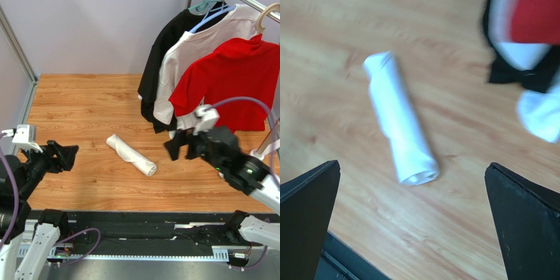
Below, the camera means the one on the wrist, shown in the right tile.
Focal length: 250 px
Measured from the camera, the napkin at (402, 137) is 0.399 metres away.
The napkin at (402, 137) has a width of 0.066 metres.
